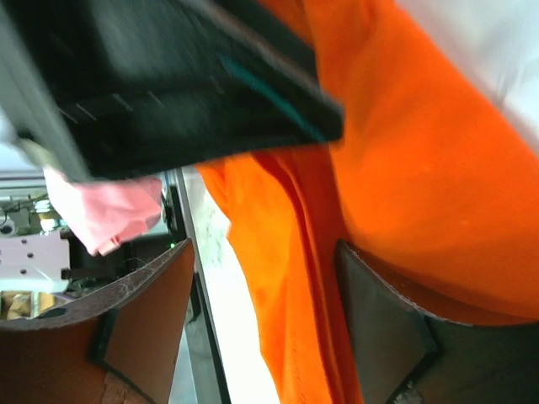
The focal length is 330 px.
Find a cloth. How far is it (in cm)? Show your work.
Location: (107, 214)
Opposite edges: (56, 209), (158, 219)
Apparent size = sqrt((158 - 56)**2 + (219 - 209)**2) = 102 px
Actual size ~ 10.1 cm
Distance from the camera = focal length * actual size / apparent size = 330 * 10.1 / 102 = 32.7 cm
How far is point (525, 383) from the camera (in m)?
0.045
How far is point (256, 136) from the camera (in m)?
0.103
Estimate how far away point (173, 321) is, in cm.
11.7
